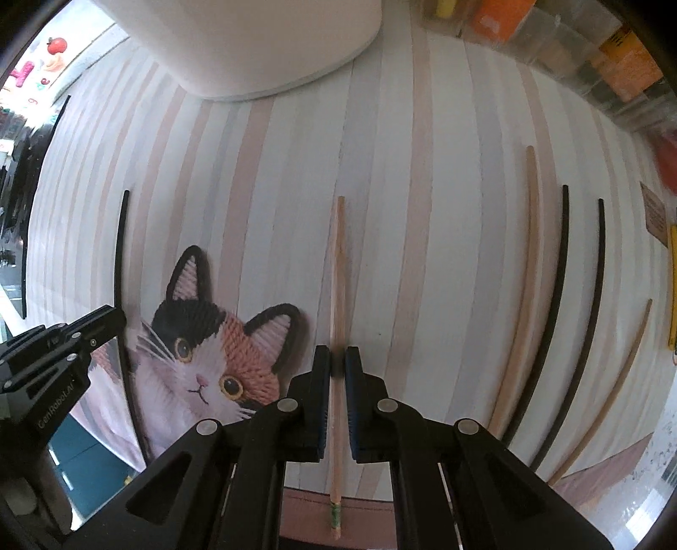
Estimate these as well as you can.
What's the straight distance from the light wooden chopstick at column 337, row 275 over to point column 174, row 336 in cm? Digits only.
11.8
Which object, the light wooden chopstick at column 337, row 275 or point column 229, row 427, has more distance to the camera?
light wooden chopstick at column 337, row 275
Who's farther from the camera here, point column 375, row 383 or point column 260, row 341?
point column 260, row 341
